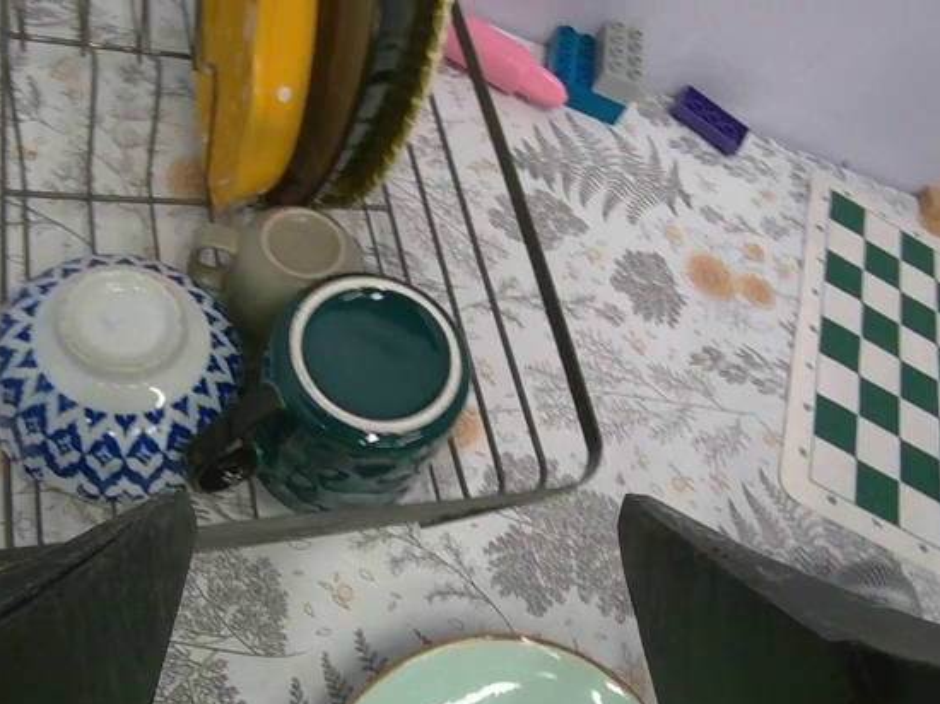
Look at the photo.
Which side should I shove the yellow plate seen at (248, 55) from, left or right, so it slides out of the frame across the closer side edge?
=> right
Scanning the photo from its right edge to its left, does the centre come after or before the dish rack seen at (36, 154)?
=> before
